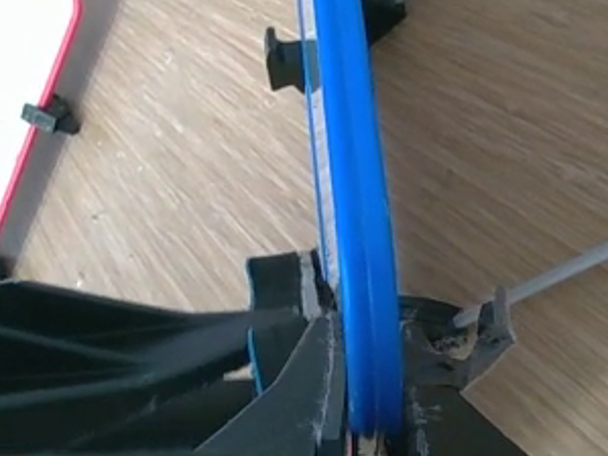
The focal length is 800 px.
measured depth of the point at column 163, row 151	500 mm
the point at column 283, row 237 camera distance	375 mm
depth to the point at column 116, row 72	592 mm
